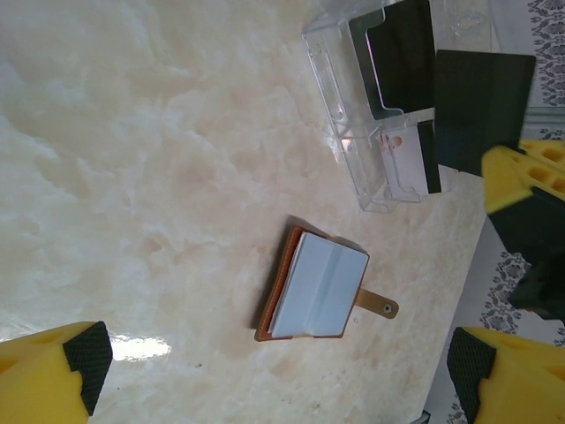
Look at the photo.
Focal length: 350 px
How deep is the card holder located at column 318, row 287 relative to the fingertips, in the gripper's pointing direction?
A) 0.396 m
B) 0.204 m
B) 0.204 m
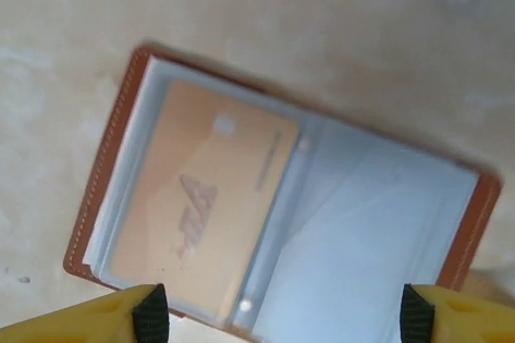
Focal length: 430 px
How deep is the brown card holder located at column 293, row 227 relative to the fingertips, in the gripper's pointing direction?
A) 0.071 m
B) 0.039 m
A) 0.071 m
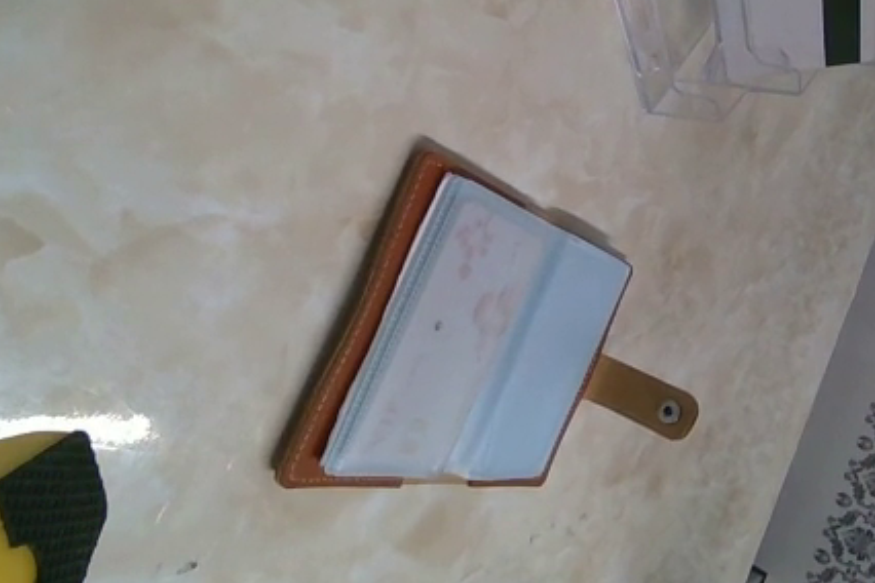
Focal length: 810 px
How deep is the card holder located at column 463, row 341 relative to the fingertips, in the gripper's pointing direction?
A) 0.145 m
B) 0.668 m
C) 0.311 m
A) 0.145 m
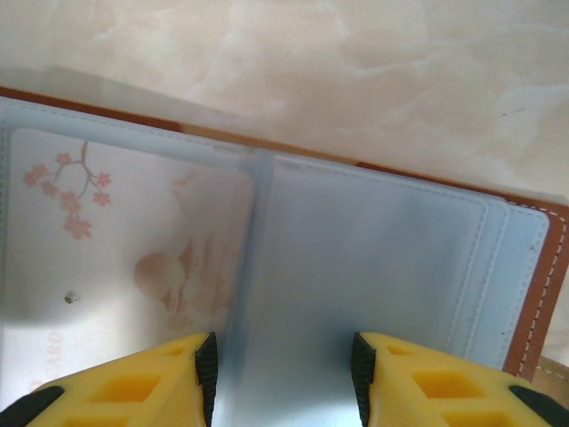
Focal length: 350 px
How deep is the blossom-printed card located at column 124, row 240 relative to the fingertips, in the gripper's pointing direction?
0.006 m.
